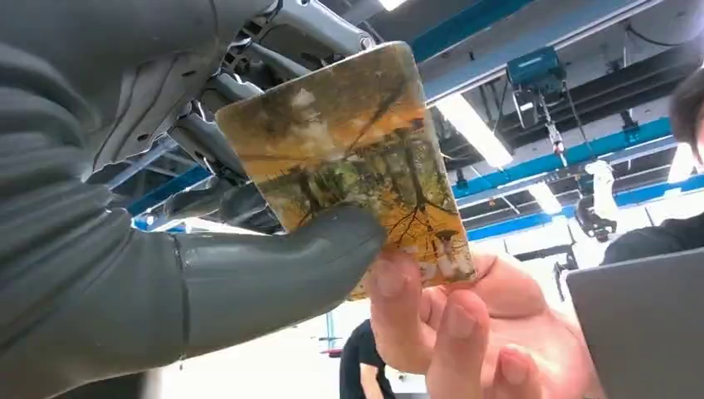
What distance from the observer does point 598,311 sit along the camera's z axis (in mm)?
192

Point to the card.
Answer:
(357, 159)

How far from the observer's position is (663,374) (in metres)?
0.175

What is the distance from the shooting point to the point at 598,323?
0.192 m
